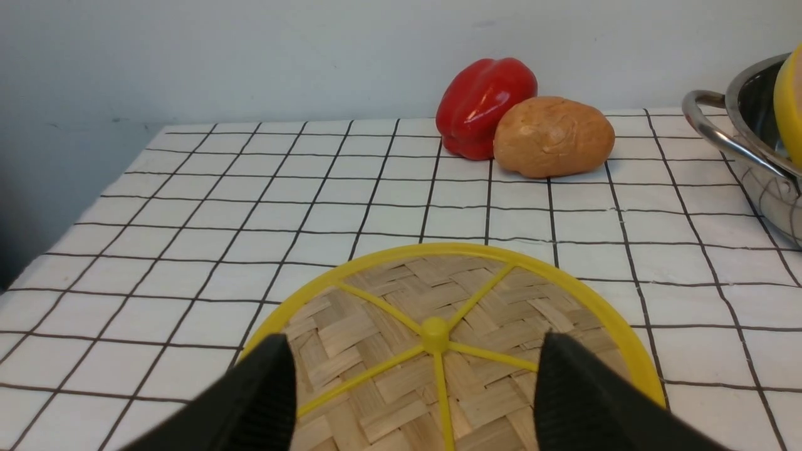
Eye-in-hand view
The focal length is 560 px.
The physical length of the potato comes to roughly 9.3 cm.
From the lens, the lid is about 31.9 cm away.
The potato has a width of 6.2 cm.
Along the camera's viewing axis, the white tablecloth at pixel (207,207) is 46.7 cm out.
The camera is separated from the red pepper by 45.7 cm.
The potato lies at roughly 42.5 cm from the camera.
